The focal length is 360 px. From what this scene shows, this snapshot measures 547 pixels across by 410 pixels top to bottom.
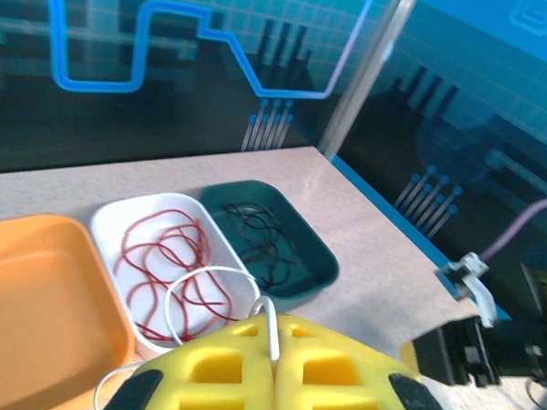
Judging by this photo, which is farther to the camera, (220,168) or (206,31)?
(220,168)

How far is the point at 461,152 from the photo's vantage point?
0.76 metres

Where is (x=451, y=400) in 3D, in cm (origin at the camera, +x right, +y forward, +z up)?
(25.9, 52.0, -28.5)

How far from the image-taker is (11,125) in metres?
0.53

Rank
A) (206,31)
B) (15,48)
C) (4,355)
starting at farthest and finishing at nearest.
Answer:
(206,31), (15,48), (4,355)

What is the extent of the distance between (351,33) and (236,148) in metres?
0.36

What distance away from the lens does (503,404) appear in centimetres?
54.6

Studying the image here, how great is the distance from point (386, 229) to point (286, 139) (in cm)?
33.4

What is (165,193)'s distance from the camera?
0.55 metres

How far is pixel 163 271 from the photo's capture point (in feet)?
1.70

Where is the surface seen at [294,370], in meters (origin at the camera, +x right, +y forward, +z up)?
(0.004, 0.064, -0.030)

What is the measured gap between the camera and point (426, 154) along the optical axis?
0.81 meters

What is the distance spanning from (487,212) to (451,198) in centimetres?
7.8

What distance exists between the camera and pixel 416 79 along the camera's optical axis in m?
0.80

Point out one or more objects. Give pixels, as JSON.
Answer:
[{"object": "pale whitish cable", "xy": [207, 269]}]

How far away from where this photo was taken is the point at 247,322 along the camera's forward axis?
84 millimetres

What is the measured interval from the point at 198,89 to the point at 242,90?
10.1 cm
